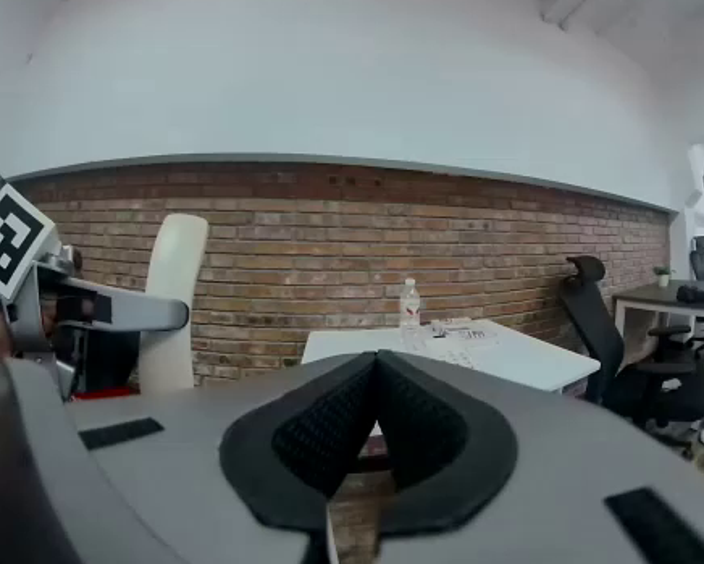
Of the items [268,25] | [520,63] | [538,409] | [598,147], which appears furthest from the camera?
[598,147]

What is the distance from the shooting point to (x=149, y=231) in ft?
3.068

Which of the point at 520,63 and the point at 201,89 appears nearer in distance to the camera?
the point at 201,89

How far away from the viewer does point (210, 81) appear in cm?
71.6

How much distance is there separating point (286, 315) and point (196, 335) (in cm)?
41.9

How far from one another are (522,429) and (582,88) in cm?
204.4

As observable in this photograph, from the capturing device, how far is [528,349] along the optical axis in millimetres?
689

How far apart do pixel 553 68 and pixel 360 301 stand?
1.784 m

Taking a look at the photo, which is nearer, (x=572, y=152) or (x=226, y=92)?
(x=226, y=92)

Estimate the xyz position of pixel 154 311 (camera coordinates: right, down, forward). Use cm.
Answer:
(-15.2, 2.8, 16.7)

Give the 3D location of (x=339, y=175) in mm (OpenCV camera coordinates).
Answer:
(-58, -448, 969)

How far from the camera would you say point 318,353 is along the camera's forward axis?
813 mm

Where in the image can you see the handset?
[178,251]

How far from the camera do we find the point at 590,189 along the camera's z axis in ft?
3.118

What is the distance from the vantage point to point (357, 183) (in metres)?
0.979

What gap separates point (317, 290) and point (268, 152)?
0.568 m

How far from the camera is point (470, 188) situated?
1.017m

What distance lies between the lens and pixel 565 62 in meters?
0.825
